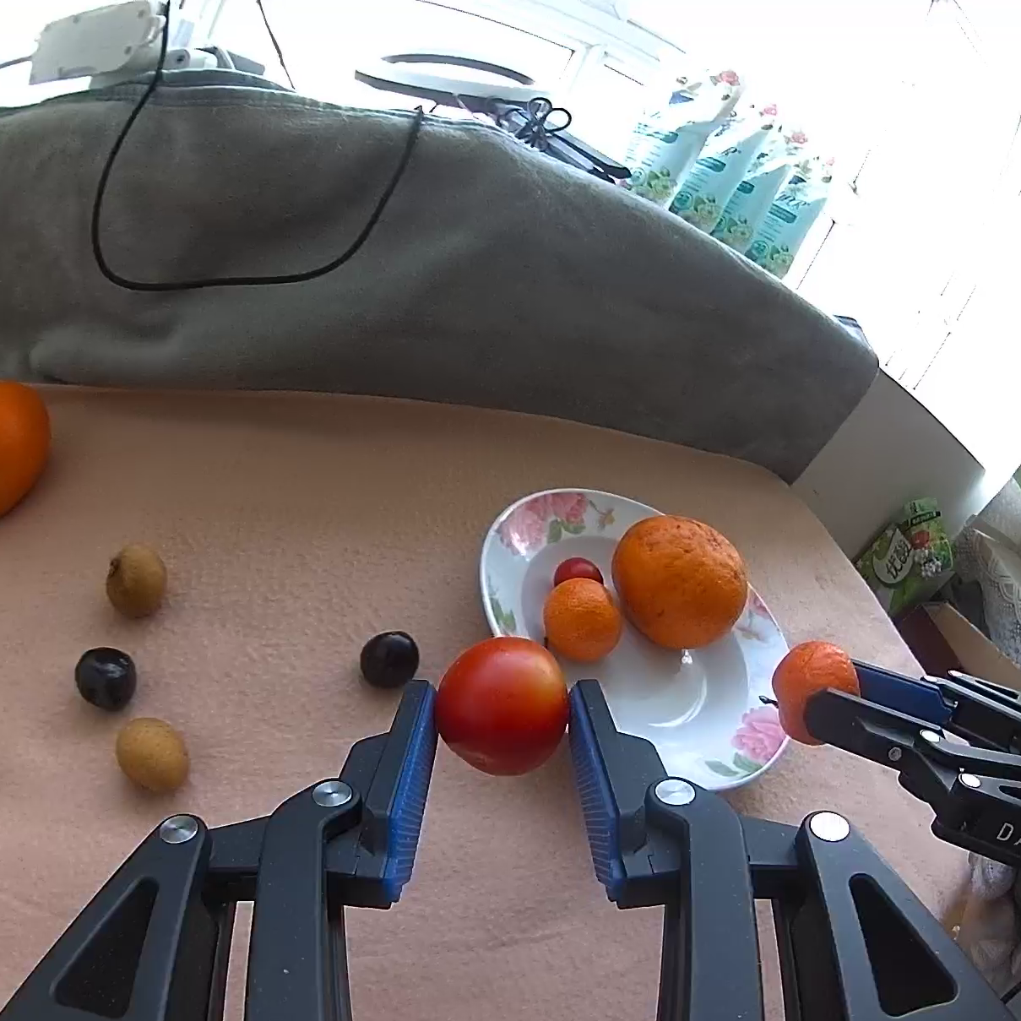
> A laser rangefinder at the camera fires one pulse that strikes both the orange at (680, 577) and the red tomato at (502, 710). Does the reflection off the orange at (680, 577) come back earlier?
No
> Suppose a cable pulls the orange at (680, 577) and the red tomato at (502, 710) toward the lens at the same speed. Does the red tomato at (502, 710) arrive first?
Yes
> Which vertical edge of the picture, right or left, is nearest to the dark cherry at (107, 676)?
Left
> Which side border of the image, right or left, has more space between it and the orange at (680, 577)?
Left
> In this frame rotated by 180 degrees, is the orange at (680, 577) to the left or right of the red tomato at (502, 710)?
Left
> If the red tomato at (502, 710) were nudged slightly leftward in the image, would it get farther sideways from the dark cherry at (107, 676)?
No
